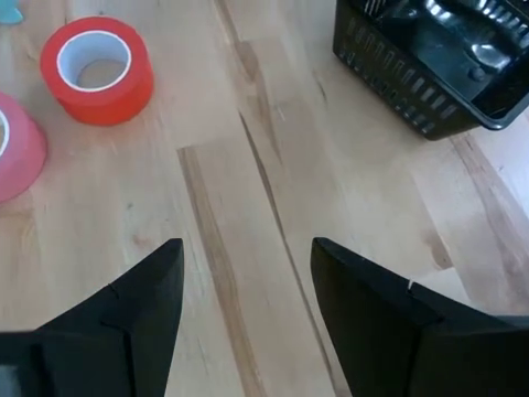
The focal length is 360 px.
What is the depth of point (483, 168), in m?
0.217
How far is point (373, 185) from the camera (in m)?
0.212
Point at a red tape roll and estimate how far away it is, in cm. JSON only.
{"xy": [95, 39], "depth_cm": 21.5}
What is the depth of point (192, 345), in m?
0.185
